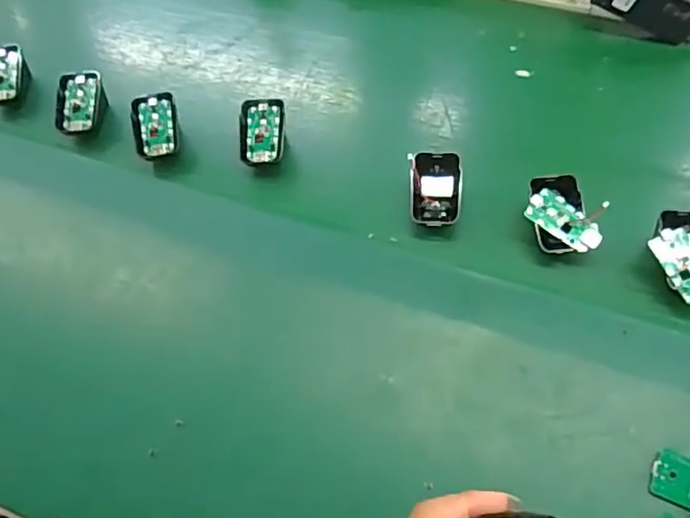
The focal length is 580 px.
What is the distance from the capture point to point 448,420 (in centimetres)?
42.4

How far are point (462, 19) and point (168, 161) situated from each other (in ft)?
1.29

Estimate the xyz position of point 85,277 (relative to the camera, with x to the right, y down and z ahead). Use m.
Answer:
(-0.225, 0.015, 0.532)

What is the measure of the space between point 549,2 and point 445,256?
1.297 ft

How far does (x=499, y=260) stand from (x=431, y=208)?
0.08 m

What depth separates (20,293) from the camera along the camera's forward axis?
524 mm

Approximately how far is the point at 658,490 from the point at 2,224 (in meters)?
0.60

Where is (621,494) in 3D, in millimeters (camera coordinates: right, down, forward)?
(190, 160, 386)

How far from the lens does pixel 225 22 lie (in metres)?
0.74

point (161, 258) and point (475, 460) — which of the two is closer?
point (475, 460)

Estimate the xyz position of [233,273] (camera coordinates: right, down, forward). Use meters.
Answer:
(-0.096, 0.013, 0.524)

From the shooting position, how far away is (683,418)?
1.328ft

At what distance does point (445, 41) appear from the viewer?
678 mm

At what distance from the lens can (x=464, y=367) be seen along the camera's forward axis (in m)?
0.44

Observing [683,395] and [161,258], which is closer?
[683,395]

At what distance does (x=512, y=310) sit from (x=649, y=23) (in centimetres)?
39.6

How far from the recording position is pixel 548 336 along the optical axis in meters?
0.46

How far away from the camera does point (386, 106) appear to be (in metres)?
0.61

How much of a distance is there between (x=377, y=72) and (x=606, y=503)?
0.48 metres

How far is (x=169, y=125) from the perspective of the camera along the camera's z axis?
605 millimetres
